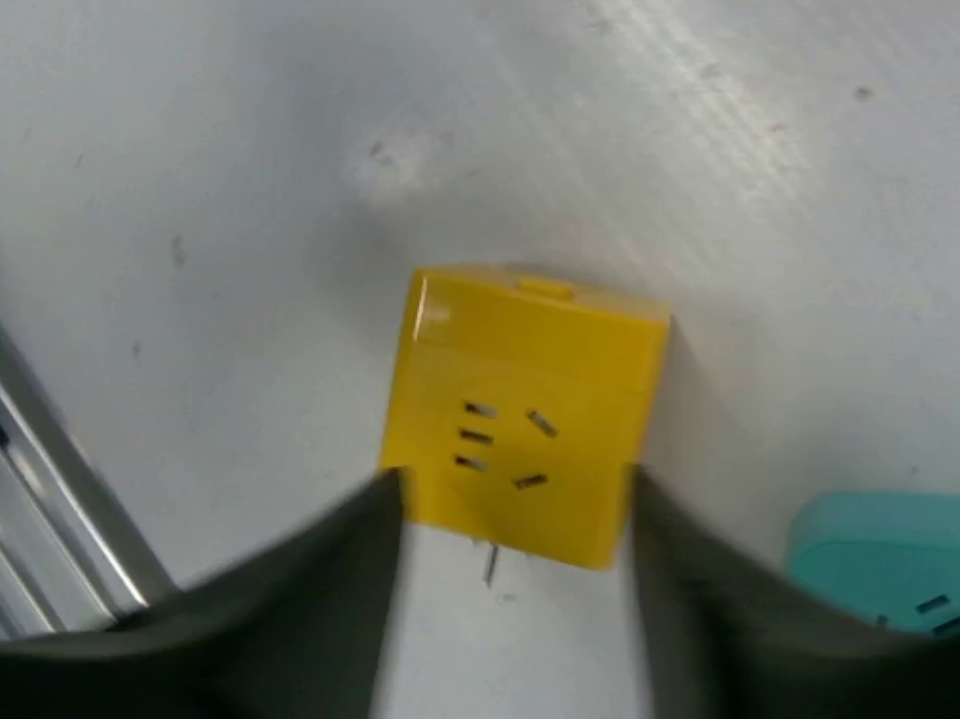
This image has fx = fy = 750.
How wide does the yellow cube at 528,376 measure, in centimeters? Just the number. 5.6
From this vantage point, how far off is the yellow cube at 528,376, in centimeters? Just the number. 15.9
